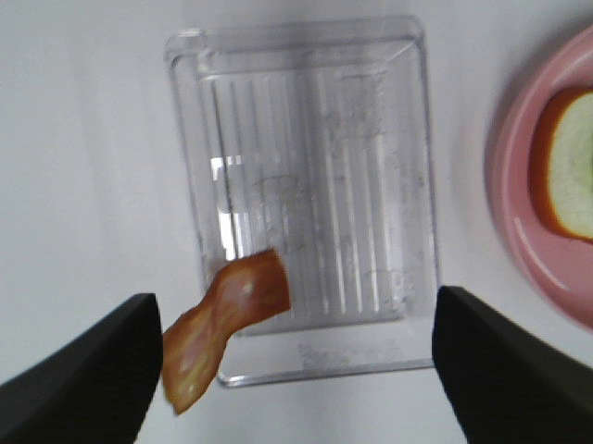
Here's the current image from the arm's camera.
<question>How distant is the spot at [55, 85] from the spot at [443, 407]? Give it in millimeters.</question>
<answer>Approx. 329 mm.</answer>
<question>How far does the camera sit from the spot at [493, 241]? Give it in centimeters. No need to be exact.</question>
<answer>Approx. 31 cm.</answer>
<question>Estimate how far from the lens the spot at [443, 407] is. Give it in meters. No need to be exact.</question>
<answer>Approx. 0.32 m.</answer>
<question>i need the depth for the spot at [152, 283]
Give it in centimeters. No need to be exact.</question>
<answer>Approx. 30 cm.</answer>
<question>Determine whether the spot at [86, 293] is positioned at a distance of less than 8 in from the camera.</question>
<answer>No.</answer>
